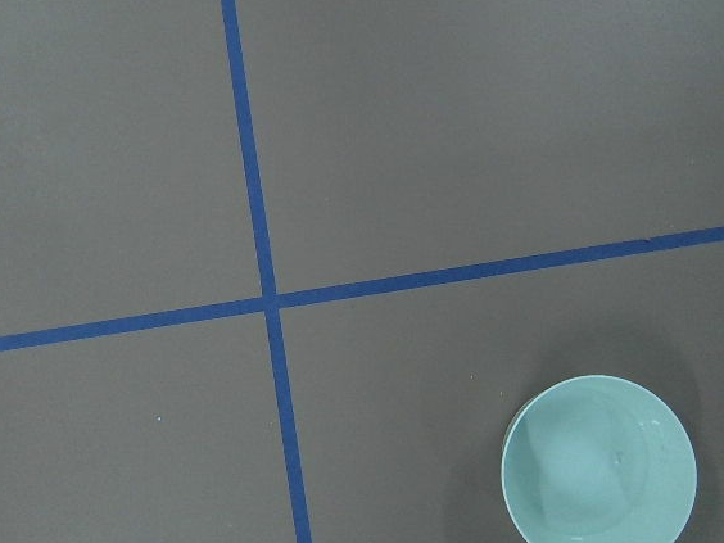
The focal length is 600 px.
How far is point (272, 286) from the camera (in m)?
0.423
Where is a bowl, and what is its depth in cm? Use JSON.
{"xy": [600, 473], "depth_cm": 41.3}
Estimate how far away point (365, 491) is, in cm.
41.3
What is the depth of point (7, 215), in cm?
42.5
